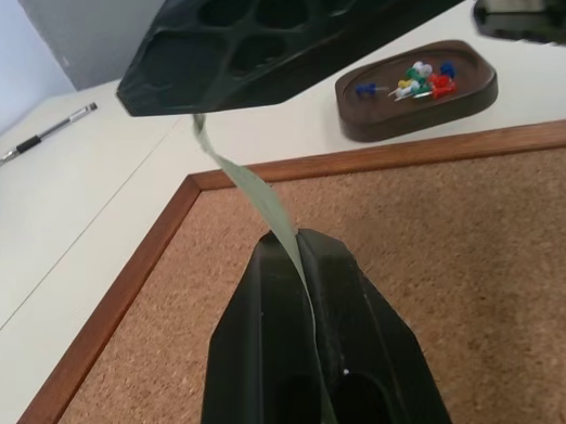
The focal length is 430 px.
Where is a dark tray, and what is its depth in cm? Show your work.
Pixel: (375, 118)
Opposite edges: (340, 111), (492, 67)
Size in pixels = √((492 - 340)² + (111 - 67)²) = 158 px
True size ≈ 8.5 cm
Depth = focal length × true size / size in pixels = 430 × 8.5 / 158 = 23.1 cm
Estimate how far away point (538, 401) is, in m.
0.104
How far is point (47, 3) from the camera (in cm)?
68.9
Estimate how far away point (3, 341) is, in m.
0.231
